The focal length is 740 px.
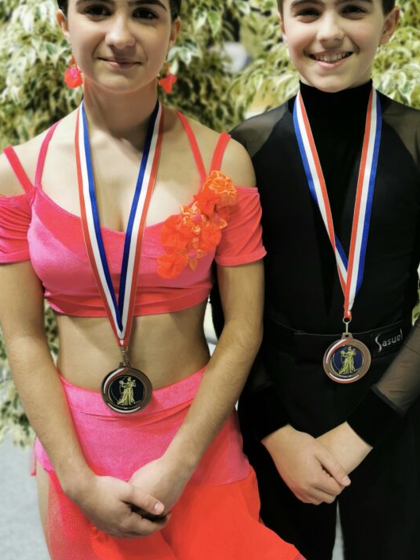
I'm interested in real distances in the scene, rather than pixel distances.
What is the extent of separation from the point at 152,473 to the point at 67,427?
155 millimetres

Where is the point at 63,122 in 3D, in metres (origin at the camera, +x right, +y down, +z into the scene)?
(-0.25, -0.27, 1.25)

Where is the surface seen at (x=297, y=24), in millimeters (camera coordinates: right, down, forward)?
(140, -409, 1144)

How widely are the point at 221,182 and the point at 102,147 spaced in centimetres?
22

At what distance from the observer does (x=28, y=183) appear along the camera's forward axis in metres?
1.19

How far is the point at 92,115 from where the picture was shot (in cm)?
121

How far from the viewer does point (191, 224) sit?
1112mm

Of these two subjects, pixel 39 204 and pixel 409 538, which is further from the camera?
pixel 409 538

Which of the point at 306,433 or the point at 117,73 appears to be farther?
the point at 306,433

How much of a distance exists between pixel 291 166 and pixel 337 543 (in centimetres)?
172

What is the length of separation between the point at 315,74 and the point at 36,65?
1.08 meters

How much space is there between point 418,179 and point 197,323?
450mm

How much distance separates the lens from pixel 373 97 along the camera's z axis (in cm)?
126

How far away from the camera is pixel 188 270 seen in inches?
45.9

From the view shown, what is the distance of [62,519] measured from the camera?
50.2 inches

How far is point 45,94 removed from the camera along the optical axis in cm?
209

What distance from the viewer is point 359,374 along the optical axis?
50.4 inches

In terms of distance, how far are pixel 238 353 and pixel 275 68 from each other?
102cm

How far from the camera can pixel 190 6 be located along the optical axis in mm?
1986

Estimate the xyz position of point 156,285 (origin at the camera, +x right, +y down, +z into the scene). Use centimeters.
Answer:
(-8, 1, 118)
